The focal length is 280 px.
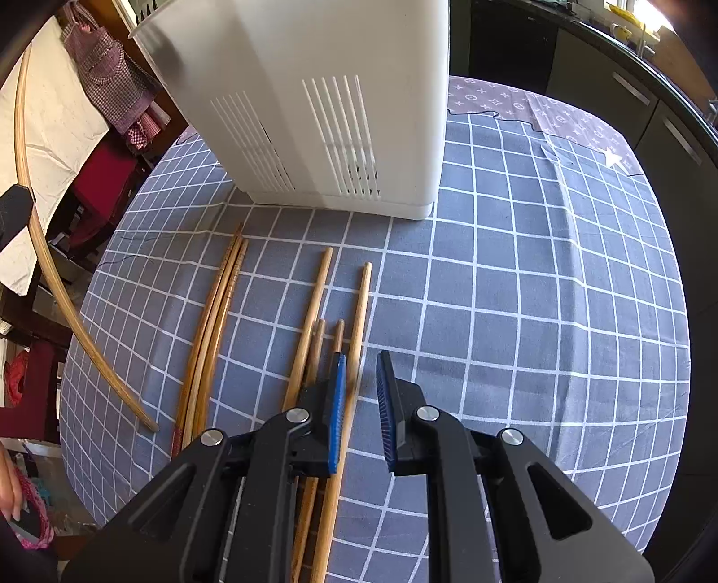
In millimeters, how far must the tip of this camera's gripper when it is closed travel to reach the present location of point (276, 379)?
47

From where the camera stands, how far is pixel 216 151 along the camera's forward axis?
0.447 ft

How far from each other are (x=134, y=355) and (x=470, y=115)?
1.156 feet

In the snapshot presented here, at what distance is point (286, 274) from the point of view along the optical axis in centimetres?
16.3

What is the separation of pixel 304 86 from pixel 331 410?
12.1 cm

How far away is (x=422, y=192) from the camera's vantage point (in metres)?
0.134

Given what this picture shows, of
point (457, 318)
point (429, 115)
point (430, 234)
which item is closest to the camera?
point (429, 115)

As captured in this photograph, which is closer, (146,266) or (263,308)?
(263,308)

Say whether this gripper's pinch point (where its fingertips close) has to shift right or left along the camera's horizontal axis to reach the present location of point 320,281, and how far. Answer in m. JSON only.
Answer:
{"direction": "left", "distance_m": 0.022}

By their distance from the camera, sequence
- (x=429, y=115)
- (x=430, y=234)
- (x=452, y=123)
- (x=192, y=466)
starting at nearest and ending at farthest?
(x=192, y=466) → (x=429, y=115) → (x=430, y=234) → (x=452, y=123)

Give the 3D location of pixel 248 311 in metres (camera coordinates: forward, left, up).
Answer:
(0.158, 0.065, -0.010)

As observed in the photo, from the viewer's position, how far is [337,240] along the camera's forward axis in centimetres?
16.6

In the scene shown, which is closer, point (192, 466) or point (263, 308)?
point (192, 466)

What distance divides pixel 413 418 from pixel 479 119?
9.65 inches

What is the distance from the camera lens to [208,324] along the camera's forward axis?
156 millimetres

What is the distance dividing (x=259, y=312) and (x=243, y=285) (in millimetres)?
24

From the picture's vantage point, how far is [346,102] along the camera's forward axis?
0.091 metres

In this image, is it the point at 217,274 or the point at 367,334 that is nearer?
the point at 367,334

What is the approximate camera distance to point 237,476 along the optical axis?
2.38 inches

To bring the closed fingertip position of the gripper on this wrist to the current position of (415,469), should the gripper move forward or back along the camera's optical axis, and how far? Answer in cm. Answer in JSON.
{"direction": "back", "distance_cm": 6.2}

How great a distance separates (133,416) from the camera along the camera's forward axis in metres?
0.144

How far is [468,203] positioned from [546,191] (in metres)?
0.067

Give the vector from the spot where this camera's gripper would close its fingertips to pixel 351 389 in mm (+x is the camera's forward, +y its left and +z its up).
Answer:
(2, 4, -9)

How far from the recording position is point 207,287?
17.1 centimetres

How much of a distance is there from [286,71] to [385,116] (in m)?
0.045

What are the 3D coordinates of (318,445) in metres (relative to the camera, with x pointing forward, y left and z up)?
(0.070, 0.011, -0.042)

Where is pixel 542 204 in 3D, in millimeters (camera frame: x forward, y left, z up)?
(151, -128, 63)
